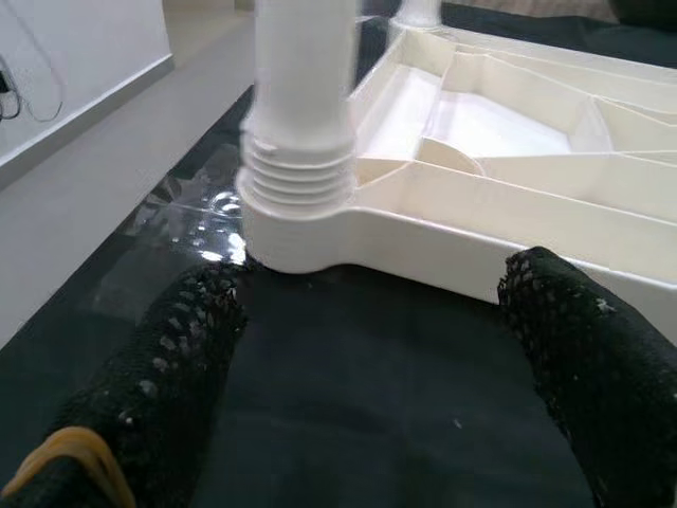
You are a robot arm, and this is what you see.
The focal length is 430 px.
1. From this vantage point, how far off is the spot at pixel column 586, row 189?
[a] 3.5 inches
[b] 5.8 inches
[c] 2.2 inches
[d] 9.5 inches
[d]
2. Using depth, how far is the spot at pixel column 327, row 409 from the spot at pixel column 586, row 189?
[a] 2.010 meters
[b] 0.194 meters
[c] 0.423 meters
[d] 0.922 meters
[b]
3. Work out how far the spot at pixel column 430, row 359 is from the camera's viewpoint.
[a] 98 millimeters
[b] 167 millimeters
[b]
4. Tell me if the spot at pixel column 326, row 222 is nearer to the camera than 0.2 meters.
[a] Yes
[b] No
[a]
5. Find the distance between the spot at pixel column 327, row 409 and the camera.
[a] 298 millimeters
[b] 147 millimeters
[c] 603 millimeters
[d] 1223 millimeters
[b]
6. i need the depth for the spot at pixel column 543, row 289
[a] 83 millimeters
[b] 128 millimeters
[a]
